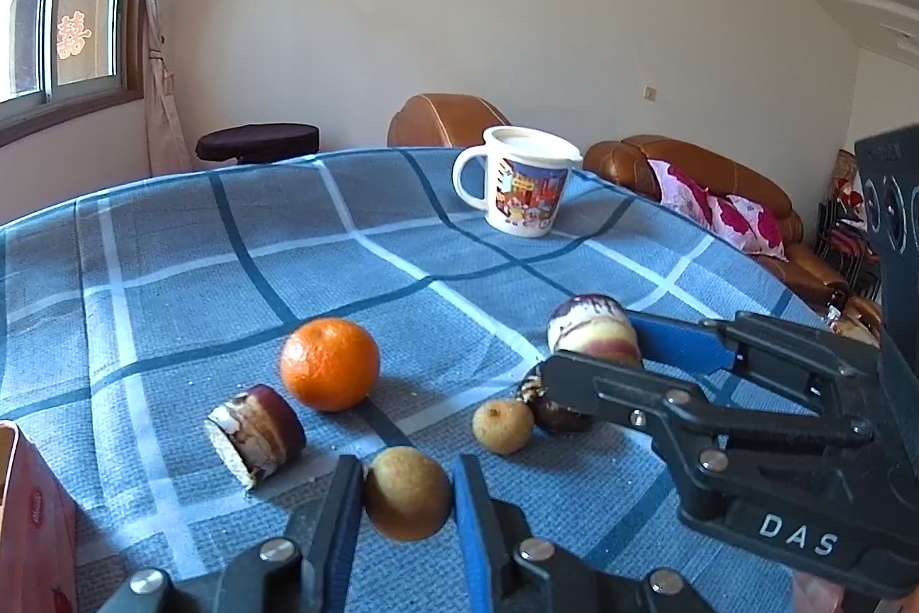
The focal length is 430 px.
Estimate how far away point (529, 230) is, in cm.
42.1
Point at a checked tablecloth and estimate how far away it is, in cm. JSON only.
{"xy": [135, 271], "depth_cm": 28.1}
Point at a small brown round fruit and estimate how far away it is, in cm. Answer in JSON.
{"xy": [409, 494], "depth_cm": 11.2}
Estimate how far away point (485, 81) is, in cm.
205.9
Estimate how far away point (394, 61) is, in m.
1.96
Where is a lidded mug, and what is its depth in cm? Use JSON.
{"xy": [519, 182], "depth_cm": 38.2}
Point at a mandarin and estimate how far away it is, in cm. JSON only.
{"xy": [331, 364], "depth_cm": 19.2}
